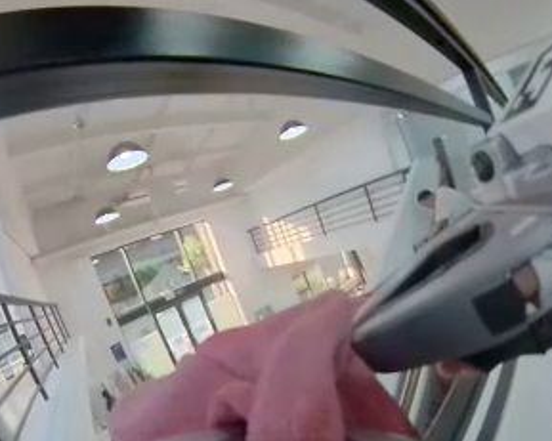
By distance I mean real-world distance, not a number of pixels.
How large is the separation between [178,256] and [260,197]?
8.547 ft

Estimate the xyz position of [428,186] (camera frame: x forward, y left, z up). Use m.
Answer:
(3.971, -2.213, 0.560)

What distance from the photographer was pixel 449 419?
0.24m

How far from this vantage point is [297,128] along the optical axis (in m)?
5.08

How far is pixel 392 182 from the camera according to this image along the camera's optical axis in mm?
5432

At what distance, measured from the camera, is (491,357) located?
13.0 centimetres

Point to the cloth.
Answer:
(285, 434)

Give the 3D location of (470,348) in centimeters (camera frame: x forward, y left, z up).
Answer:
(9.7, -8.1, -5.0)

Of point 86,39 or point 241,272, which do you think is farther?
point 241,272

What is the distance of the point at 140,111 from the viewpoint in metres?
4.26

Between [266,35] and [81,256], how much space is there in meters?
7.32

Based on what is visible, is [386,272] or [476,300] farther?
[386,272]

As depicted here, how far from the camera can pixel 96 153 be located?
4.52 metres

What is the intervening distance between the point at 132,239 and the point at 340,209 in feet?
15.78

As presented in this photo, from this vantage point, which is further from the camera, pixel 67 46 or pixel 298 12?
pixel 298 12

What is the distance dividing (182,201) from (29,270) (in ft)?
12.15

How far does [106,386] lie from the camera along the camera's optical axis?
205.73 inches

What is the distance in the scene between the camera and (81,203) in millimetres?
5844
